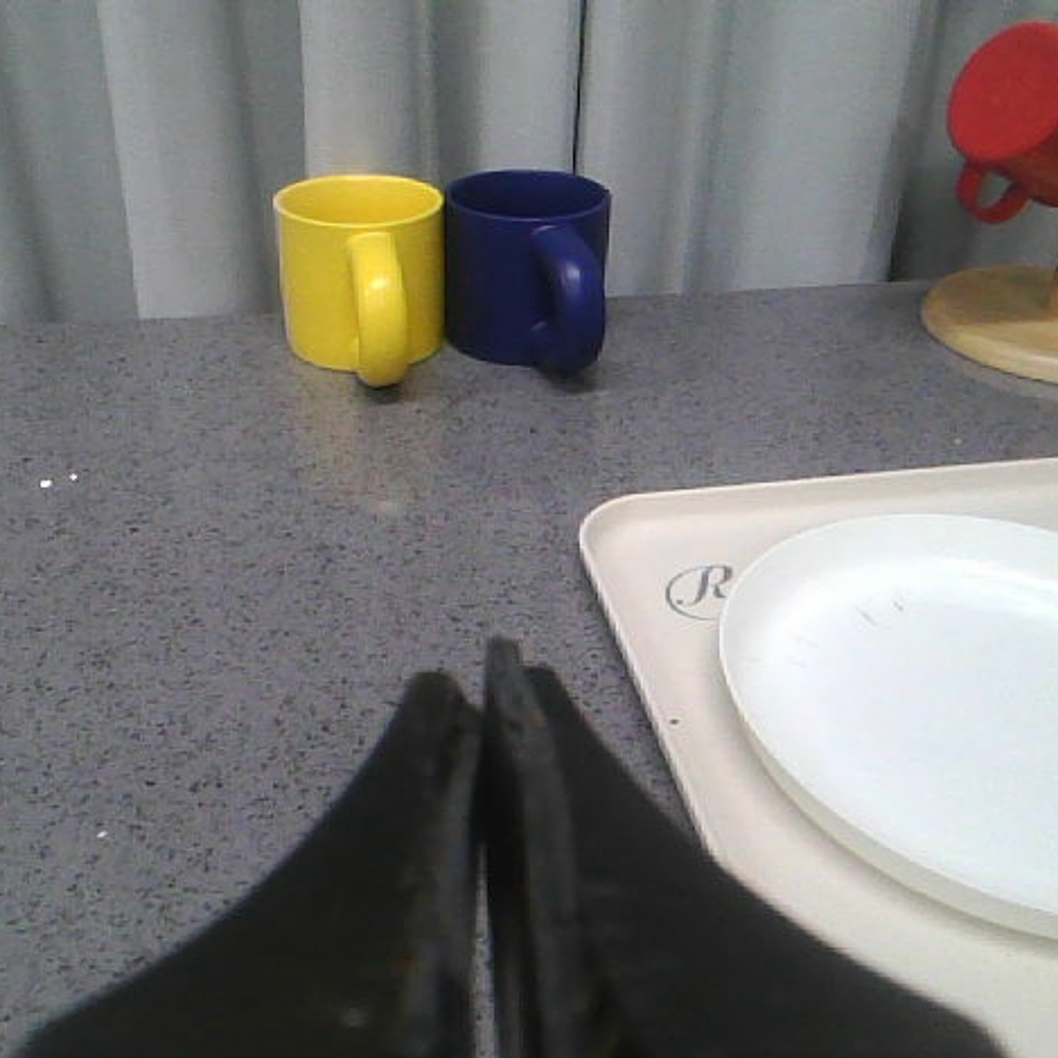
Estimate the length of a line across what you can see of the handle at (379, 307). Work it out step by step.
Actual size ≈ 7.4 cm
Edge pixels: (374, 232), (385, 385)
Size in the image = √((385 − 374)² + (385 − 232)²) = 153 px
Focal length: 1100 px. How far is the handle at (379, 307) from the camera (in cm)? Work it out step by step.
Depth = focal length × actual size / size in the image = 1100 × 7.4 / 153 = 53.2 cm
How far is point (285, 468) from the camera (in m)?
0.500
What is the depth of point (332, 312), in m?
0.564
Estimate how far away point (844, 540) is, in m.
0.421
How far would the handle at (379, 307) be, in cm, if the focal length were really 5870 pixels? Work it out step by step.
Depth = focal length × actual size / size in the image = 5870 × 7.4 / 153 = 283.9 cm
